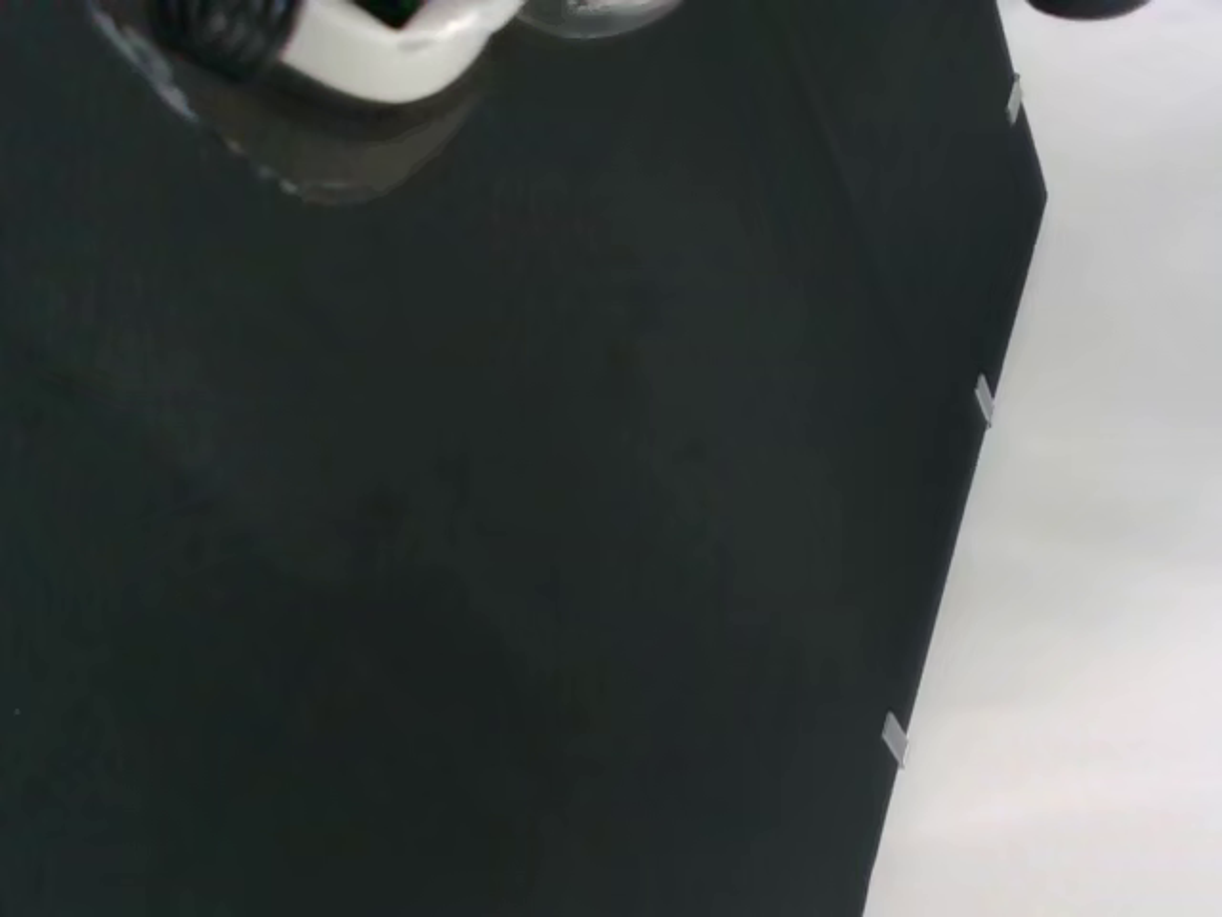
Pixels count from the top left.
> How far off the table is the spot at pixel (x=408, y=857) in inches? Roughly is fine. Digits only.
0
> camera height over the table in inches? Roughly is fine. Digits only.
12
